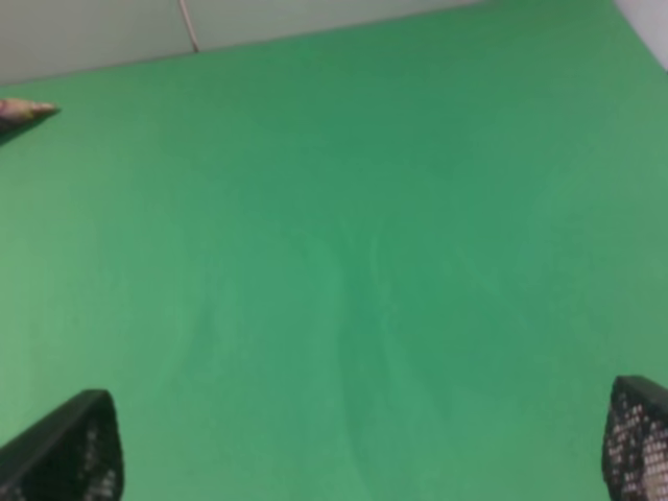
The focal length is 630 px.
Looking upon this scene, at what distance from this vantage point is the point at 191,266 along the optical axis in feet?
1.498

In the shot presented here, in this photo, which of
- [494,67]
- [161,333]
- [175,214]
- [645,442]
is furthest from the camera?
[494,67]

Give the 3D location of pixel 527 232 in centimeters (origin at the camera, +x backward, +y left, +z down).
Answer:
(-44.1, -13.7, -1.6)

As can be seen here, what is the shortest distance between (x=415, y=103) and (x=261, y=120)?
137 mm

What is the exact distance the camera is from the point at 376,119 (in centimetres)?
54.5

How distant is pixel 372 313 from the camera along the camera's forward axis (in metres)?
0.411

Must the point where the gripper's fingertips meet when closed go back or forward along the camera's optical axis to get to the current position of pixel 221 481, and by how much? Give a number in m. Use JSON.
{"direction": "forward", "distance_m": 0.229}

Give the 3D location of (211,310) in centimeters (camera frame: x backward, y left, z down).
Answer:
(-42.8, 8.2, 3.8)

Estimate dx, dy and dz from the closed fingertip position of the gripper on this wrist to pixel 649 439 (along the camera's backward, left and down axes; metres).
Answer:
(0.013, -0.049, 0.000)

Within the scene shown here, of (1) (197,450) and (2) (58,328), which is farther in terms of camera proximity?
(2) (58,328)

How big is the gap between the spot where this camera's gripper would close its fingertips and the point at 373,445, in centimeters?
24.5

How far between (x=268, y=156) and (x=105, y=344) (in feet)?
0.671

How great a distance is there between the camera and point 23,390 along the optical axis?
40.4cm

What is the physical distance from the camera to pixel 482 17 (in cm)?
63.2

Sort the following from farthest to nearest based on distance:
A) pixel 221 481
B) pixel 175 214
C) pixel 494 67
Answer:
pixel 494 67
pixel 175 214
pixel 221 481

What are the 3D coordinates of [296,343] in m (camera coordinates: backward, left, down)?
(-0.402, 0.022, 0.057)

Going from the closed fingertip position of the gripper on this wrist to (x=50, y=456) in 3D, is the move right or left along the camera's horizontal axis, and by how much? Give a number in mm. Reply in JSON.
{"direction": "left", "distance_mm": 44}

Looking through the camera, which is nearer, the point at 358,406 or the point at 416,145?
the point at 358,406

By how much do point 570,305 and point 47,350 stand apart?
341 mm

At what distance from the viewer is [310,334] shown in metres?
0.406

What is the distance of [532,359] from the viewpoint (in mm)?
376

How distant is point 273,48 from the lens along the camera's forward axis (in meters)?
0.638

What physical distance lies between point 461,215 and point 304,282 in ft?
0.413

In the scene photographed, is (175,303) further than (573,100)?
No

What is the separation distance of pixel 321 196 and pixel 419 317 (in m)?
0.136

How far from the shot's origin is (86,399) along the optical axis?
108mm

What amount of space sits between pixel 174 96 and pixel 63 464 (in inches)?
21.73
